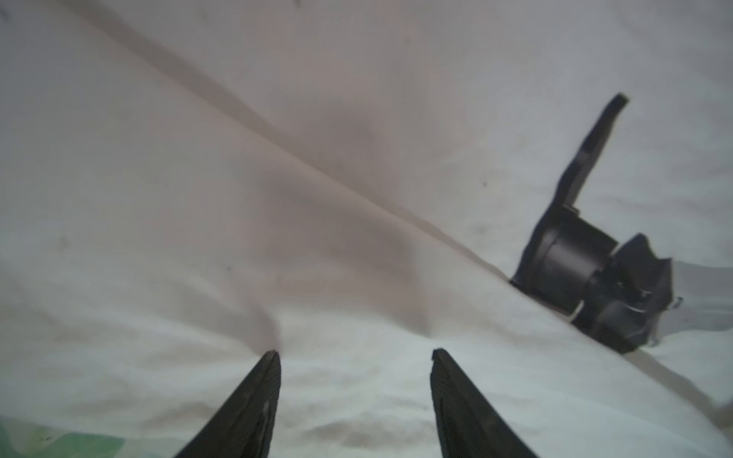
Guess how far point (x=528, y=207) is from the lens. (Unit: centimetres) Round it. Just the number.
10

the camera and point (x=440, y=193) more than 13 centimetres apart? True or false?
False

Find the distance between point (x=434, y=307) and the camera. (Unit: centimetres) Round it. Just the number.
11

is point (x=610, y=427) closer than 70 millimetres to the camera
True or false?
False

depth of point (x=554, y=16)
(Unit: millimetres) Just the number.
83

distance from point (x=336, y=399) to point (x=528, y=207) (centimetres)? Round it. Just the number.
12

